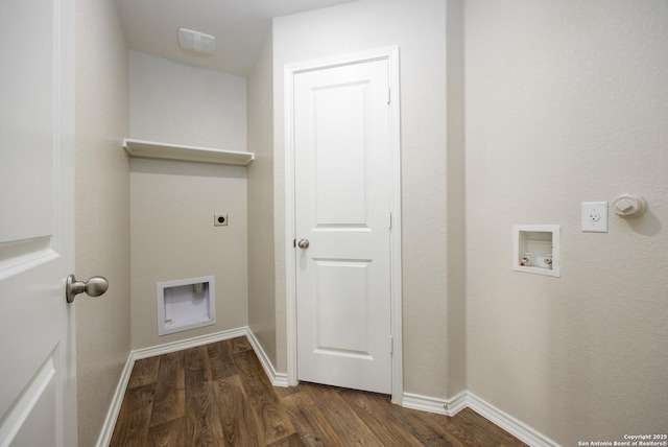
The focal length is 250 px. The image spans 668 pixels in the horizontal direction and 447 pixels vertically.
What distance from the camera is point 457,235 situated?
1.46 metres

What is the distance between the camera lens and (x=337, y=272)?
5.17ft

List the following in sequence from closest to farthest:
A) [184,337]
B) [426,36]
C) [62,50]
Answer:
[62,50], [426,36], [184,337]

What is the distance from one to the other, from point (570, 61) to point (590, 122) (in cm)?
29

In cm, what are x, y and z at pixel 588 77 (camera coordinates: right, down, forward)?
(104, -60, 104)

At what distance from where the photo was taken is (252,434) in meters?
1.28

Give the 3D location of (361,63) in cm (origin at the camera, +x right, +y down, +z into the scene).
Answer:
(16, -95, 151)

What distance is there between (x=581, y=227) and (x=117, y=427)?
7.92 feet

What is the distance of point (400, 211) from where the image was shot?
1452 mm

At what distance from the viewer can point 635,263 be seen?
0.94m

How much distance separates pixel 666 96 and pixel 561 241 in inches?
23.5

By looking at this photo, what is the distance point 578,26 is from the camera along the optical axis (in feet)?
3.47

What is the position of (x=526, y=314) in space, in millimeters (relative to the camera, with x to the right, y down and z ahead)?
(941, 446, 1239)

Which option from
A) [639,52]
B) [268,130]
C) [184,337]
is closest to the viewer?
[639,52]

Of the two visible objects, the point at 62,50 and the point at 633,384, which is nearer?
the point at 62,50

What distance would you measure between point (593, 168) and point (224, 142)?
2.49 meters

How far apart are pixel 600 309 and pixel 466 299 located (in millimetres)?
565

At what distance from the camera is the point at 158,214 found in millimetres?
2070

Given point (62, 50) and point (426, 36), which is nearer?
point (62, 50)

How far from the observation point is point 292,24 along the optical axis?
1.62 meters

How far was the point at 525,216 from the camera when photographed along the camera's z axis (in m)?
1.24

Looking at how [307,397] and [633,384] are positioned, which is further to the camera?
[307,397]

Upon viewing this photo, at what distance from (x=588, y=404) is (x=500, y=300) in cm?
48
